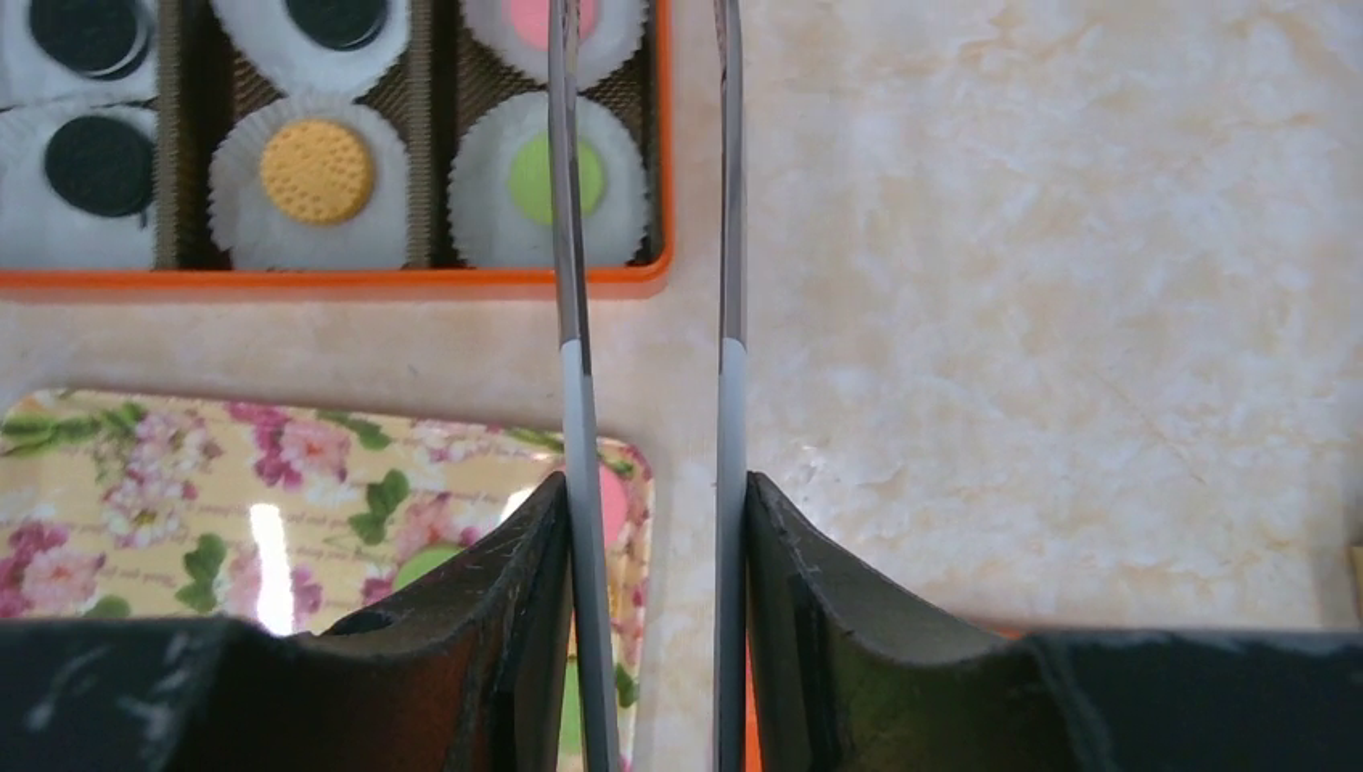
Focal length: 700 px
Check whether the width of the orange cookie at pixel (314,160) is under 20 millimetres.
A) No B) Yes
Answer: A
